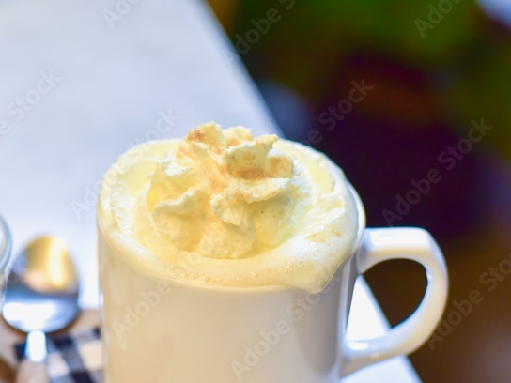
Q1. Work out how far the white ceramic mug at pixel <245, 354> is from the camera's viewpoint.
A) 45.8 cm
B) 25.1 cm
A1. A) 45.8 cm

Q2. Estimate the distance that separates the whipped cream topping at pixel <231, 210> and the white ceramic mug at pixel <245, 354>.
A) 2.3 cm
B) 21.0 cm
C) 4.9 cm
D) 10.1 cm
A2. C) 4.9 cm

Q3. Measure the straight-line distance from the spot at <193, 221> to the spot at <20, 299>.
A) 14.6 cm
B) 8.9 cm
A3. A) 14.6 cm

